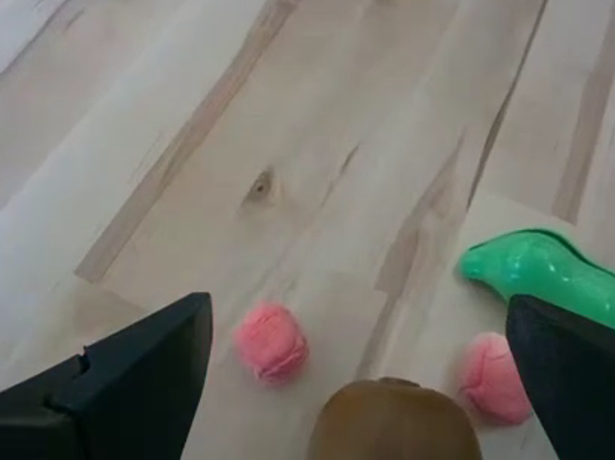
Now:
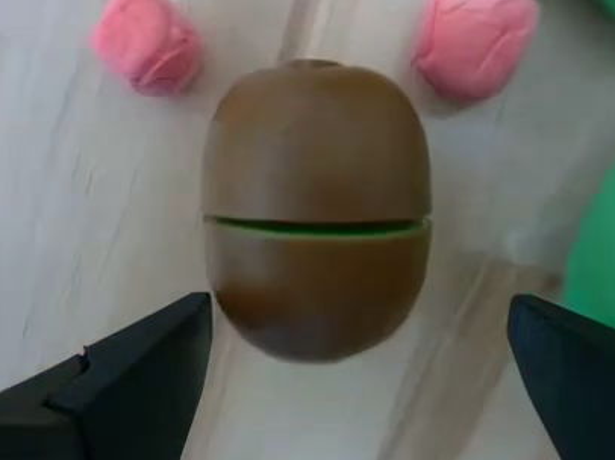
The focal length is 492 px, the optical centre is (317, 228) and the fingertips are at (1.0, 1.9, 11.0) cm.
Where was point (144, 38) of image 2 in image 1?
[278, 343]
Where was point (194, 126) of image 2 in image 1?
[293, 409]
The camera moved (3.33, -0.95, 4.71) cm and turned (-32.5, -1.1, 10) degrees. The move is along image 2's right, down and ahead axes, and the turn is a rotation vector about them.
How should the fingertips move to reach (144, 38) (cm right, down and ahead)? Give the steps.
Same point in image 1: (278, 343)
Lens distortion: small
Corrected for the turn = (278, 343) rotated by (32.5, 1.1, -10) degrees = (282, 61)
Shift in x = 282 - 144 = 138 px
Pixels from centre = 282 - 317 = -35 px
Depth = (focal length * move right - pixels from centre * move ahead) / shift = (492 * 3.33 - (-35) * 4.71) / 138 = (1638.36 - (-164.85)) / 138 = 1803.21 / 138 = 13.1 cm
Right of the camera = (x - centre x) * depth / focal length = (144 - 317) * 13.1 / 492 = -4.6 cm
Down from the camera = (y - centre y) * depth / focal length = (38 - 228) * 13.1 / 492 = -5.1 cm
From the fingertips = (right, down, depth) - fingertips = (-4.6, -5.1, 13.1) - (1.0, 1.9, 11.0) = (-5.6, -7.0, 2.1) cm
Between the fingers? no
